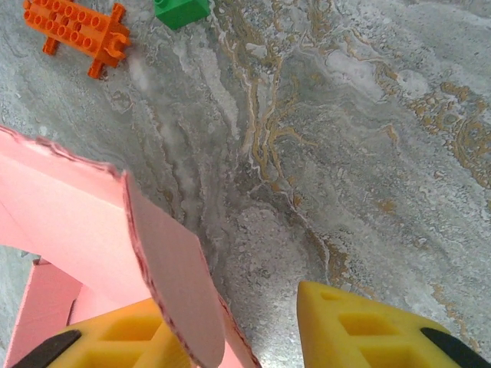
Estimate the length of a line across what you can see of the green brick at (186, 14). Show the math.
Physical size ≈ 3.5 cm
Edges: (155, 14), (208, 14)
Apparent size = 208 - 155 = 53 px
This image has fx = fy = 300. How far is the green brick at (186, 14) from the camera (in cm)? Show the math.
Depth = focal length · physical size / apparent size = 300 · 3.5 / 53 = 19.8 cm
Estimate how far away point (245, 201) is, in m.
0.190
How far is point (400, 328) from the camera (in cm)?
6.3
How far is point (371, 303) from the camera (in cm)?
7.5
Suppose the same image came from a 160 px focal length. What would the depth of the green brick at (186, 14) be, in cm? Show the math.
Depth = focal length · physical size / apparent size = 160 · 3.5 / 53 = 10.6 cm
